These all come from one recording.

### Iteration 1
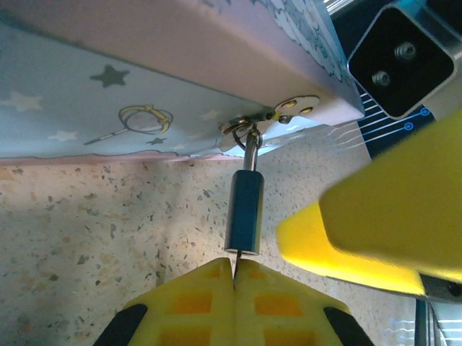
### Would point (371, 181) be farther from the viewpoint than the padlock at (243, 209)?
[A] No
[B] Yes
A

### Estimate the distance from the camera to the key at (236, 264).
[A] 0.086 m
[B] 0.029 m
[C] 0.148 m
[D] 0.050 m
A

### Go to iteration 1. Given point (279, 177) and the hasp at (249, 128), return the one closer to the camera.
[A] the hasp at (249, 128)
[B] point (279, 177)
A

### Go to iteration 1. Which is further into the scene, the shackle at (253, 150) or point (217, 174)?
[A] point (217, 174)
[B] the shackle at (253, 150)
A


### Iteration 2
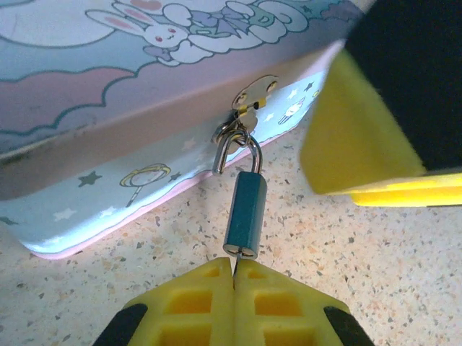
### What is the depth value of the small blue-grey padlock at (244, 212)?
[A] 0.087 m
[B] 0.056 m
A

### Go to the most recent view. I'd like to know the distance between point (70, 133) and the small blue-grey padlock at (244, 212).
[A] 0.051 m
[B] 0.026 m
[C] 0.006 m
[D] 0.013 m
A

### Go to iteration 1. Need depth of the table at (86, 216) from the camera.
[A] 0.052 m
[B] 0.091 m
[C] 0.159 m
B

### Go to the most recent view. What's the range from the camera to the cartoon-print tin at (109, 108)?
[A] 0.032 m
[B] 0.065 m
B

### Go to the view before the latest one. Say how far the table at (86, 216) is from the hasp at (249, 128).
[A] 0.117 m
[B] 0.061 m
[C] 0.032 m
B

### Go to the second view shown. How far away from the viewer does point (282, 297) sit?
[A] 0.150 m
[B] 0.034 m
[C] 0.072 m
C

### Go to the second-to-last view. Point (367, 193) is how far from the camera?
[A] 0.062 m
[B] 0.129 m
A

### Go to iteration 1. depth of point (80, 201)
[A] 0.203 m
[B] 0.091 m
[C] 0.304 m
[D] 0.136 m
B

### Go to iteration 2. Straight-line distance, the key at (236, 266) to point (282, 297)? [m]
0.018 m

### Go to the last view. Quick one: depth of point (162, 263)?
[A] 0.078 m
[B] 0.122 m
B

